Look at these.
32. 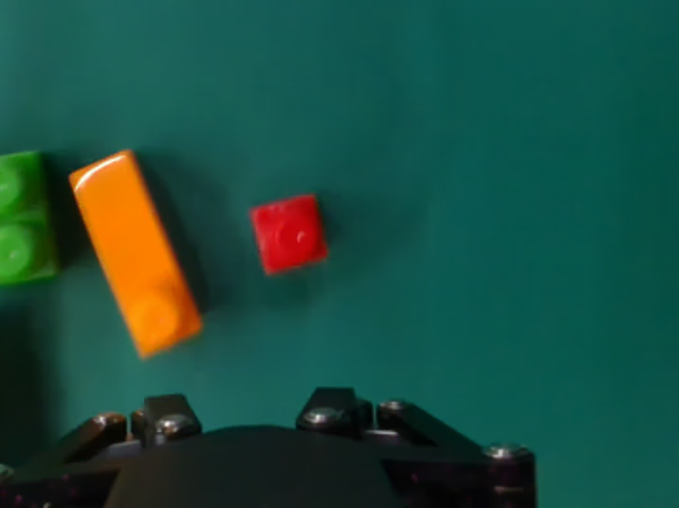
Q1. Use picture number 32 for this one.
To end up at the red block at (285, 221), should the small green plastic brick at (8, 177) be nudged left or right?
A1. right

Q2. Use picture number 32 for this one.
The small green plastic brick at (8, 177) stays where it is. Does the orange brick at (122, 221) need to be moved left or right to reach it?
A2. left

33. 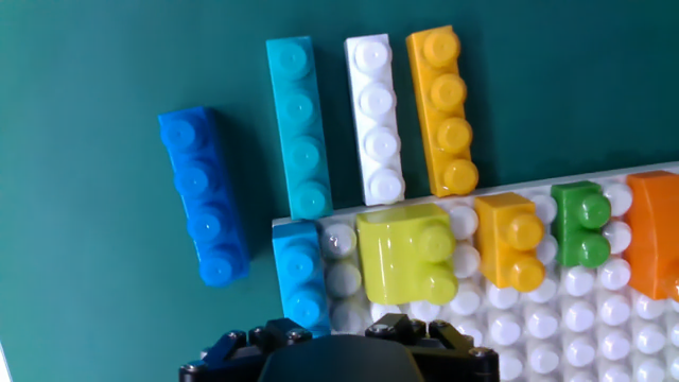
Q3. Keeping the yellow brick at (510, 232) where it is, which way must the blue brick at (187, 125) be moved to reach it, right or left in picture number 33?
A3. right

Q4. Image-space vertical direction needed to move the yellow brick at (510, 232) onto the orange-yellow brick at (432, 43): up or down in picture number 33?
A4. up

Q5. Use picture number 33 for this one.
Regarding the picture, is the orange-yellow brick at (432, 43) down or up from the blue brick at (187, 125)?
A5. up

